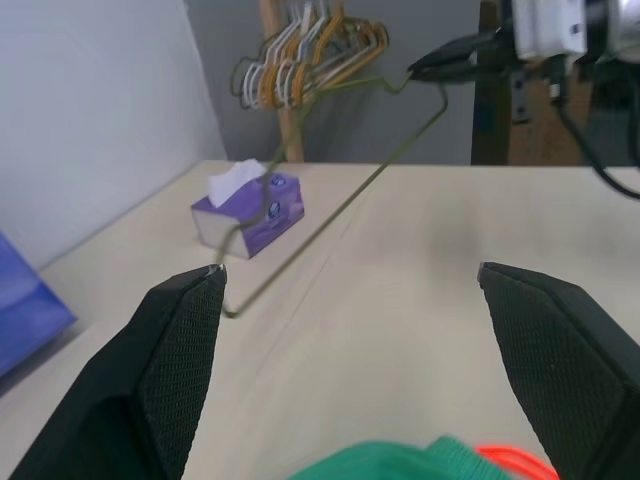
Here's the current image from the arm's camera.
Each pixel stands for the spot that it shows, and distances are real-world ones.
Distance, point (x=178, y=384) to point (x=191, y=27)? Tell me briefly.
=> Roughly 88.6 centimetres in a straight line.
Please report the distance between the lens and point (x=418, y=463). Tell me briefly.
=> Roughly 21.7 centimetres.
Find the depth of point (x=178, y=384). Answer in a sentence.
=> Point (x=178, y=384) sits about 7.1 centimetres away.
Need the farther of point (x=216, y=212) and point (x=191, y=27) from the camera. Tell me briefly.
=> point (x=191, y=27)
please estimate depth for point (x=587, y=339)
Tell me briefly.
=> About 6.5 centimetres.
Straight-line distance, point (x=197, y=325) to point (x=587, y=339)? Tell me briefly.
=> Somewhere around 7.3 centimetres.
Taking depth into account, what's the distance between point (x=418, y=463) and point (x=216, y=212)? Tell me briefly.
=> Just about 36.6 centimetres.
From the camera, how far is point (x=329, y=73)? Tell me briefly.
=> About 65.2 centimetres from the camera.
